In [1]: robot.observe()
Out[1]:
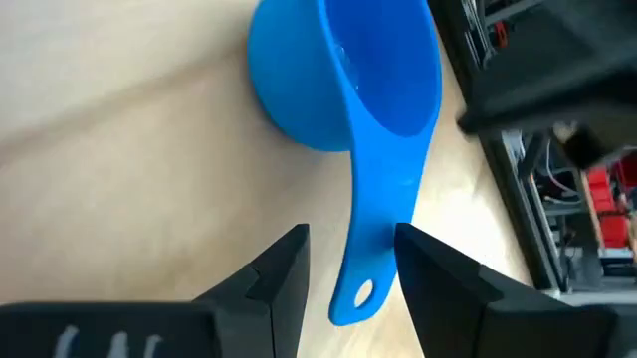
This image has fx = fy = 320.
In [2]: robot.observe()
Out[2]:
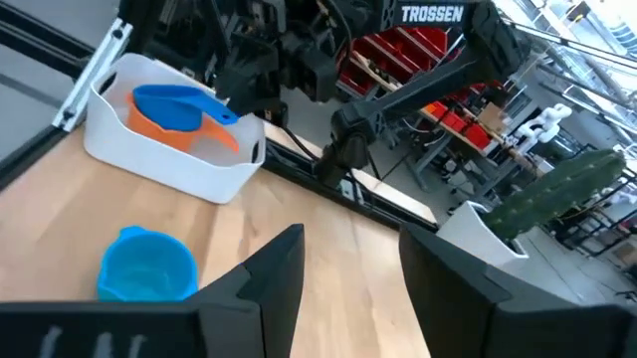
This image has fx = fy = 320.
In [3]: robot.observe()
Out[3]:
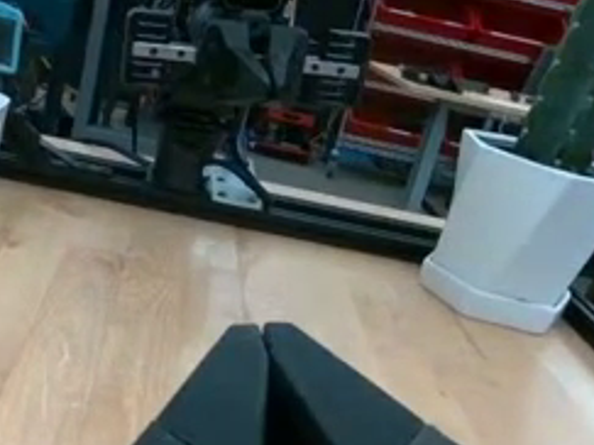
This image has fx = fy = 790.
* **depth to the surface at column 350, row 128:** 160.4 inches.
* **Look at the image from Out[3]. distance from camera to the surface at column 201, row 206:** 28.6 inches.
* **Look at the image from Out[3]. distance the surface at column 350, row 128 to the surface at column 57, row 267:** 141.3 inches.
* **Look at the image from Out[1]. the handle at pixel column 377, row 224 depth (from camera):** 4.0 inches.
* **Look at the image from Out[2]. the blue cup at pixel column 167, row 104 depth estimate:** 14.9 inches.
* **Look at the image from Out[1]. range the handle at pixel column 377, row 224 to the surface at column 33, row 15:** 4.1 inches.
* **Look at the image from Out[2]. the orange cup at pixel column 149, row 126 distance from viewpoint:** 14.4 inches.
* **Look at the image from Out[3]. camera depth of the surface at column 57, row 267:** 21.5 inches.
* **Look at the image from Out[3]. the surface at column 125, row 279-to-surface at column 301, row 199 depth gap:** 9.7 inches.
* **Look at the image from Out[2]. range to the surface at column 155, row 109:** 14.7 inches.
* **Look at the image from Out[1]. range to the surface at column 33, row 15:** 3.1 inches.
